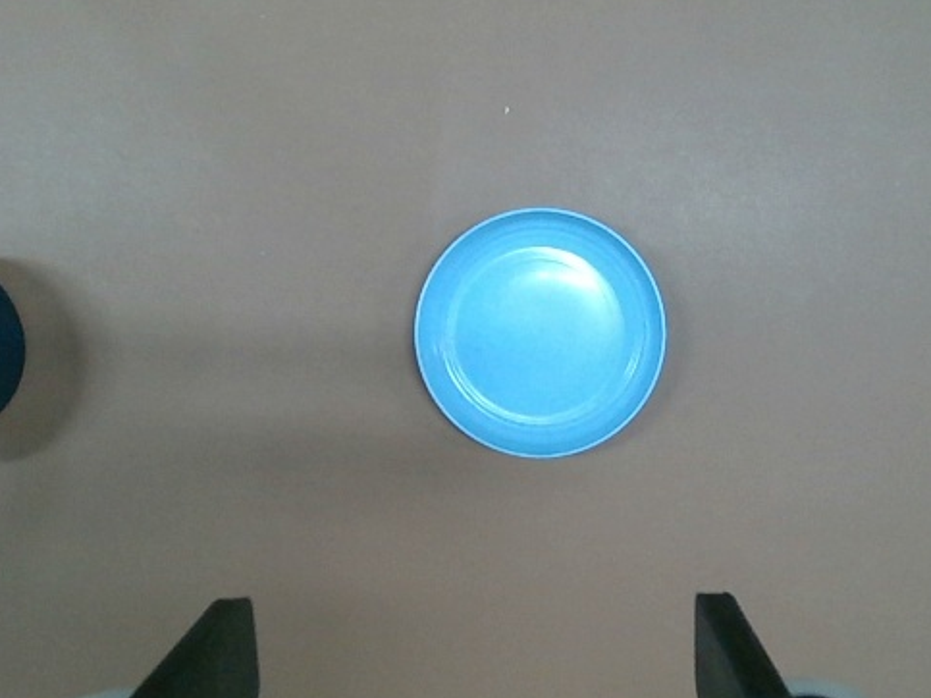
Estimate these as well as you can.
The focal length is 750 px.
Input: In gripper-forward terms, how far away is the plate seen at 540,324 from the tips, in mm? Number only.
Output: 440
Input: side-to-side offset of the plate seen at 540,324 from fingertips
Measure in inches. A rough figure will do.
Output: 1 right
